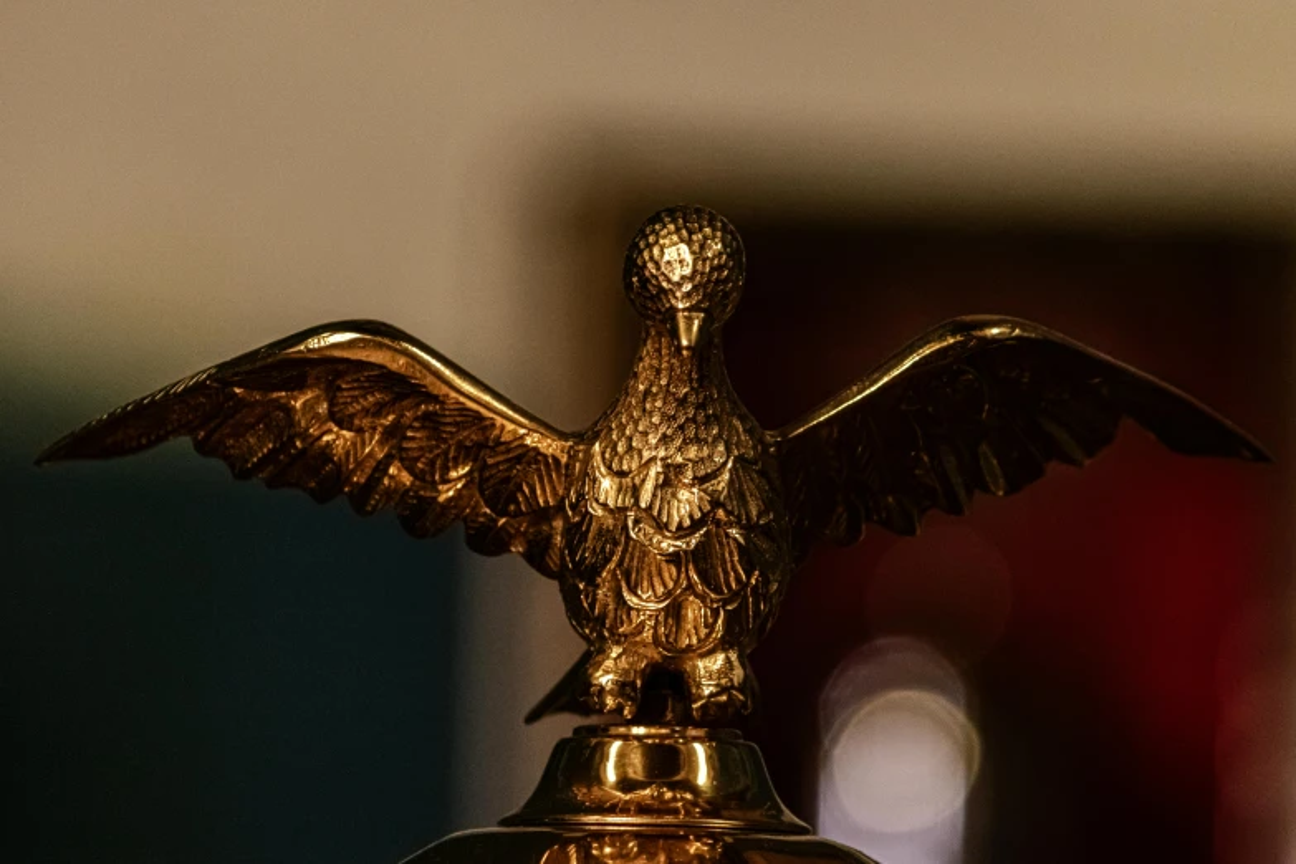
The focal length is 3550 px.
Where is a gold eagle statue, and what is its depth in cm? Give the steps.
Pixel: (659, 464)
Opposite edges: (47, 456), (1263, 456)
Apparent size = 1263 - 47 = 1216 px
Real size ≈ 15.0 cm
Depth = focal length · real size / apparent size = 3550 · 15.0 / 1216 = 43.8 cm
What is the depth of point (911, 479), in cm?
45.8
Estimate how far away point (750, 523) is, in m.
0.428
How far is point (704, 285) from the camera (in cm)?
43.1
